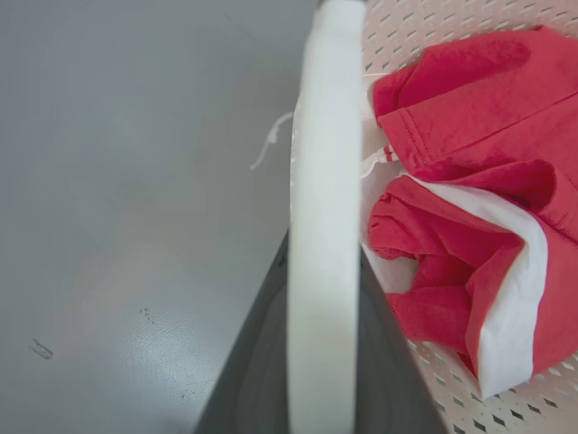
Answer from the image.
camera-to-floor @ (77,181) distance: 11.1 inches
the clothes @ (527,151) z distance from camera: 5.9 inches
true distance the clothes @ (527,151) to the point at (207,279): 11.3 inches
